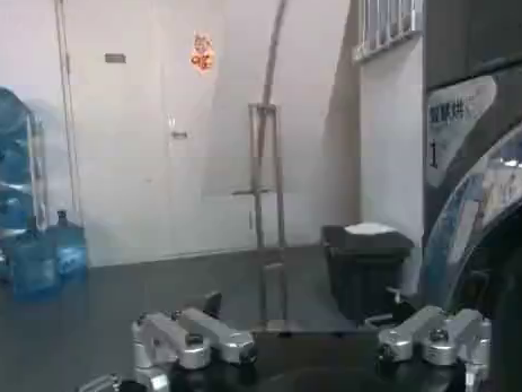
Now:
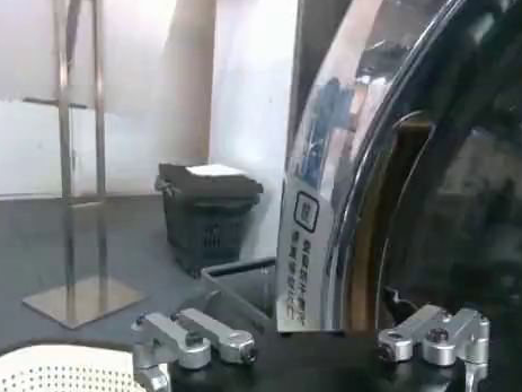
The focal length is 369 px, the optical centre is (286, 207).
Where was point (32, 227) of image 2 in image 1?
[226, 278]
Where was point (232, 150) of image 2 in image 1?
[382, 209]
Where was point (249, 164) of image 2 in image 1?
[398, 221]
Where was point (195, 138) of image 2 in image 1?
[347, 194]
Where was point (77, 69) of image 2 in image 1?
[264, 167]
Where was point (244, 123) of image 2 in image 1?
[391, 185]
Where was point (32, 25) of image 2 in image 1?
[238, 145]
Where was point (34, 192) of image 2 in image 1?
[224, 249]
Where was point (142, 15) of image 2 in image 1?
[306, 118]
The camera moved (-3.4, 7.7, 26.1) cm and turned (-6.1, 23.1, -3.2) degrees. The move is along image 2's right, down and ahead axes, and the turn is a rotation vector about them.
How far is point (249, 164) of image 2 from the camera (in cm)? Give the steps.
In image 1: (398, 221)
Lens distortion: small
Without the rotation = (398, 221) rotated by (6.1, -23.1, 3.2) degrees = (246, 183)
Shift in y = 183 − 164 = 19 px
Pixels from centre = 183 − 207 = -24 px
Depth = (focal length × move down − pixels from centre × move ahead) ÷ shift = (369 × 7.7 − (-24) × 26.1) ÷ 19 = (2841.3 − (-626.4)) ÷ 19 = 3467.7 ÷ 19 = 182.5 cm
